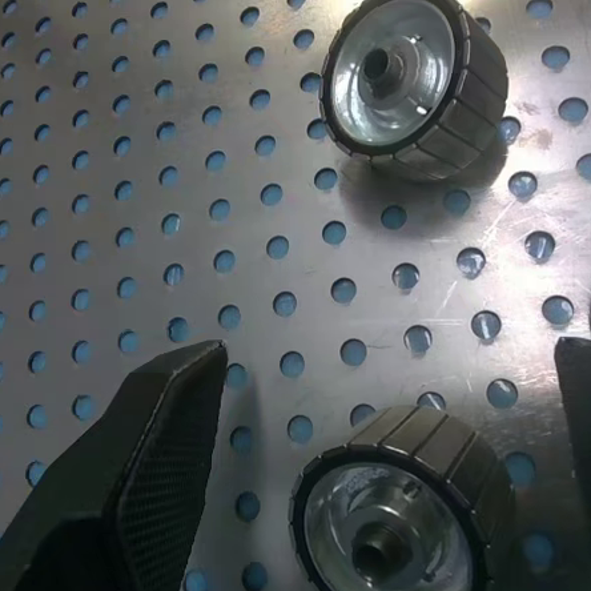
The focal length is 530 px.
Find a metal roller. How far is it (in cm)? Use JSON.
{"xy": [402, 511], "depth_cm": 8.7}
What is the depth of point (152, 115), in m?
0.159
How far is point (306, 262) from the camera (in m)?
0.132
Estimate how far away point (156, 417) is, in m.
0.072
